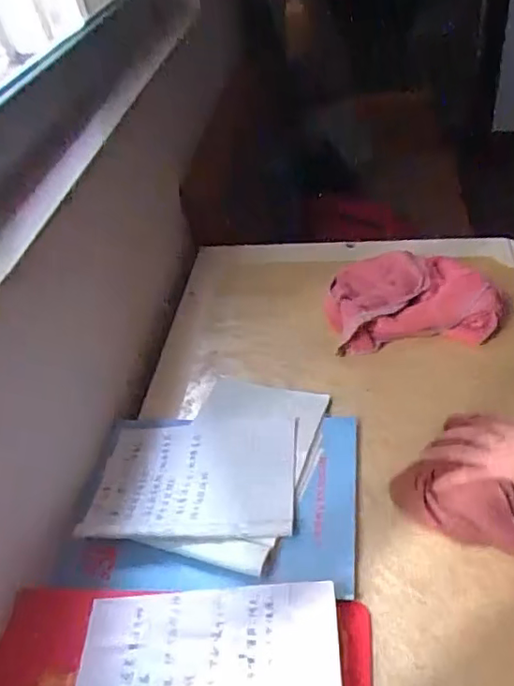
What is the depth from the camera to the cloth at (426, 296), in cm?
79.7
